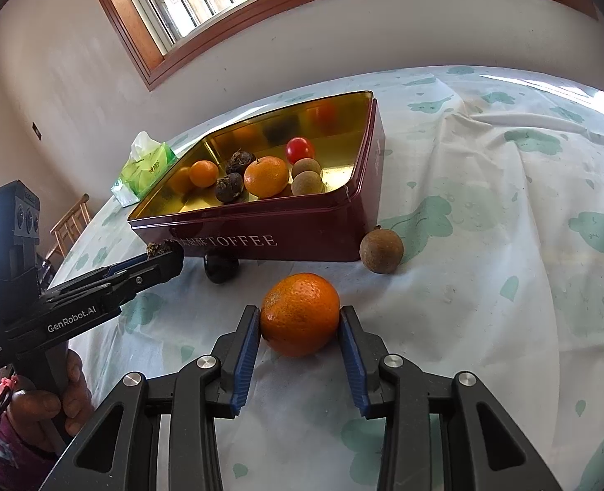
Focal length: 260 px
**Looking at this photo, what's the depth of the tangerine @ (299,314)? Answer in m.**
0.102 m.

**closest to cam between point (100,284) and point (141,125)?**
Point (100,284).

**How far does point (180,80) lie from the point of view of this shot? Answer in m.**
0.684 m.

